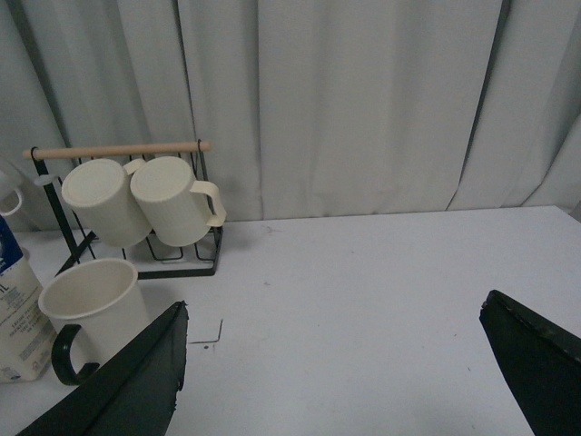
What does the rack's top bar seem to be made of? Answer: Wood
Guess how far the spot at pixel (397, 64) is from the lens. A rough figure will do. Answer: About 499 millimeters.
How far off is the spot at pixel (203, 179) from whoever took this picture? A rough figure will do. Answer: About 526 millimeters.
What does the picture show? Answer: A white tabletop with pale mugs, some on a black rack with a wooden bar, in front of a light curtain, with dark gripper fingers at the bottom edges.
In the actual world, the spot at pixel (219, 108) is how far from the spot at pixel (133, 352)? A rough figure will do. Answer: I'd say 481 millimeters.
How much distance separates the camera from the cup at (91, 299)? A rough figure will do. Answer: Estimated at 413 millimeters.
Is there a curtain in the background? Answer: Yes, a pale one.
